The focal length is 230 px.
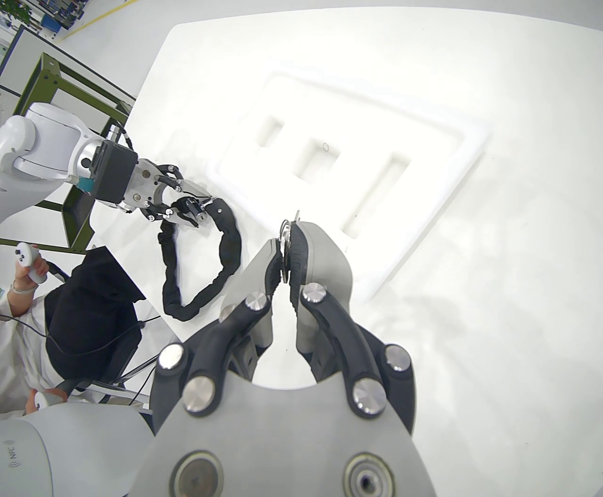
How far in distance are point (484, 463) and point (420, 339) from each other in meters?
0.124

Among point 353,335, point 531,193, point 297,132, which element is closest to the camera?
point 353,335

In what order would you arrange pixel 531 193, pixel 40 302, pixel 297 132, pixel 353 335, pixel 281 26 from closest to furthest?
pixel 353 335 < pixel 531 193 < pixel 297 132 < pixel 281 26 < pixel 40 302

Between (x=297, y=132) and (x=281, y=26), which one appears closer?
(x=297, y=132)

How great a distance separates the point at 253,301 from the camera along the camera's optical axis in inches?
3.40

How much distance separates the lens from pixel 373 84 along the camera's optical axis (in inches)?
11.15

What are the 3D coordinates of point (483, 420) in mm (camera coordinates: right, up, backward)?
(180, -165, -191)

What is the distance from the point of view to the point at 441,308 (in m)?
0.222

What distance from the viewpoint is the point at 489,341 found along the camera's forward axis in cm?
19.9

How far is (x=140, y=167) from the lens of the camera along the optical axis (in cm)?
33.6

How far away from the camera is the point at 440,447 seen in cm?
20.2

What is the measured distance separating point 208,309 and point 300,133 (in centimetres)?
30.0

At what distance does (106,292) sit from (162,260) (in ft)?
0.896

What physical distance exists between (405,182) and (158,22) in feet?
11.520

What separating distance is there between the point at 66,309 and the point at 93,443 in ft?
1.321

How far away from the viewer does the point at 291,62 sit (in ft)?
1.156

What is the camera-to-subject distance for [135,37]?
2471 mm

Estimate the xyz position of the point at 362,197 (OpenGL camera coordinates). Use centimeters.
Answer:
(7.6, 4.9, -24.1)

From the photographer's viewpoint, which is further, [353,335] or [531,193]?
[531,193]

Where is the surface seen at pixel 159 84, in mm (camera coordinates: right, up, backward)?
(-331, 398, -545)

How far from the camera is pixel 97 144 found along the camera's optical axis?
0.315 m

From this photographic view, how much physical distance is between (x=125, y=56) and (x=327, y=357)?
12.669 feet

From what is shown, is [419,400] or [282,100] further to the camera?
[282,100]
